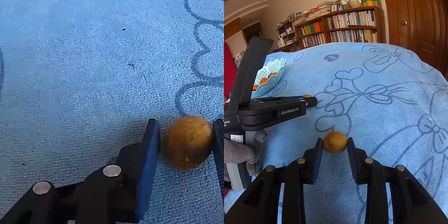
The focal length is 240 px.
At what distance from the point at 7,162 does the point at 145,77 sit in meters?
0.103

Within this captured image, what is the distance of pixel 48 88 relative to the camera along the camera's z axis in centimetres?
15.4

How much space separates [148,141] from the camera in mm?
104

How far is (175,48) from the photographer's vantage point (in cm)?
15.6

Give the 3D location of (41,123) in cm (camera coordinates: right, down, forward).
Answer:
(-4.4, 0.8, 14.3)

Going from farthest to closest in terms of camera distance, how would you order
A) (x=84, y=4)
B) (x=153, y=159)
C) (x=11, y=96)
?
(x=84, y=4), (x=11, y=96), (x=153, y=159)

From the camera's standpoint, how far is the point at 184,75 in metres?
0.146

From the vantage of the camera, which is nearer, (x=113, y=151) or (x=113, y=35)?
(x=113, y=151)

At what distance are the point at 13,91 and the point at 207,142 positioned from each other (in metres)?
0.128

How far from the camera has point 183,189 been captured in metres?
0.114

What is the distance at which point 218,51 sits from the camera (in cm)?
15.0

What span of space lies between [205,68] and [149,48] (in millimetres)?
42

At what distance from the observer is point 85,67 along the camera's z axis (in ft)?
0.518

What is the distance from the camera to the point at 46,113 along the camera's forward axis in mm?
145

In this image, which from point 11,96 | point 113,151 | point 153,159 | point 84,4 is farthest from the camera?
point 84,4

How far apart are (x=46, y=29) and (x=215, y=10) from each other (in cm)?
14.2

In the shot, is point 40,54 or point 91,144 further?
point 40,54

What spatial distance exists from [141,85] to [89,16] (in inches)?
3.05

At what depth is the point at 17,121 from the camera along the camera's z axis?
0.476ft

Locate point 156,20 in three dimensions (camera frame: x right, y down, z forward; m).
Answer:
(0.032, -0.070, 0.169)

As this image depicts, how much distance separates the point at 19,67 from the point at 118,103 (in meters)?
0.081

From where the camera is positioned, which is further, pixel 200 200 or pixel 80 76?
pixel 80 76

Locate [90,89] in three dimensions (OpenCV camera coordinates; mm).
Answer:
(-14, -14, 149)
